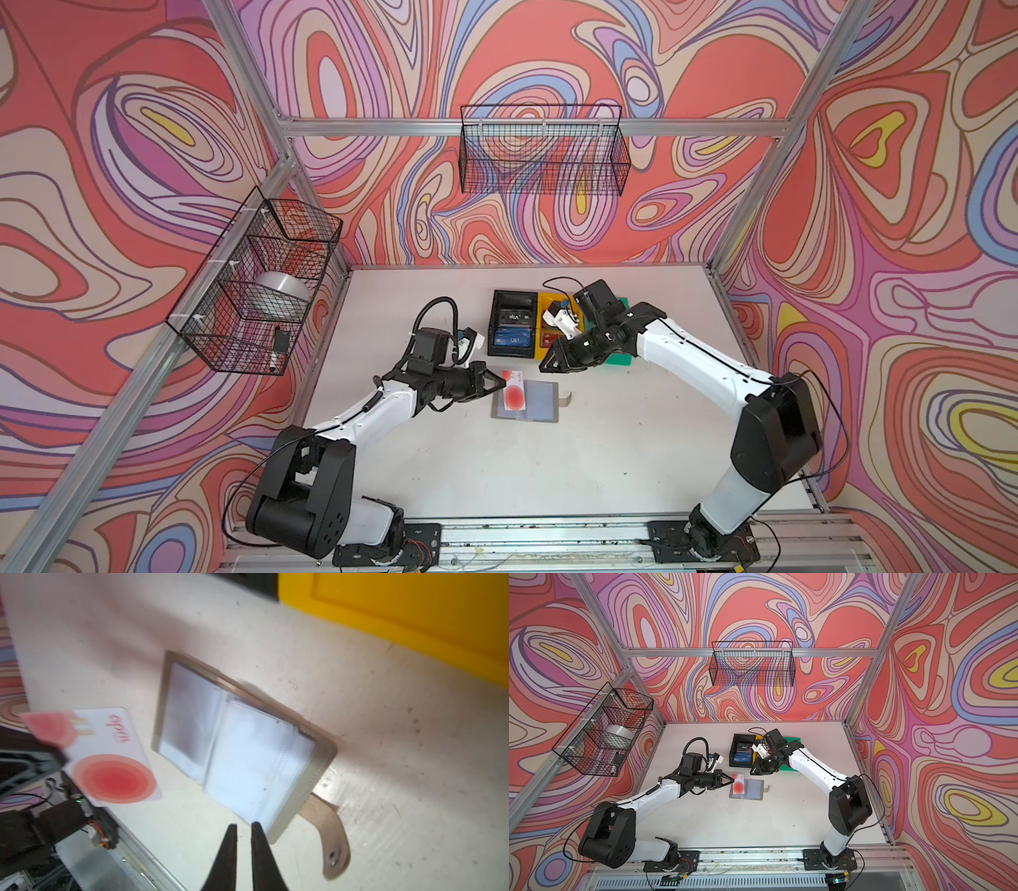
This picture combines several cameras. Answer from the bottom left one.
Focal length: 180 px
Fingertips to the open grey card holder @ (242, 744): how far in mm? Return JSON.
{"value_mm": 61}

Fingertips to the white red-circled plastic card @ (115, 760): how far in mm? Return JSON.
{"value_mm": 99}

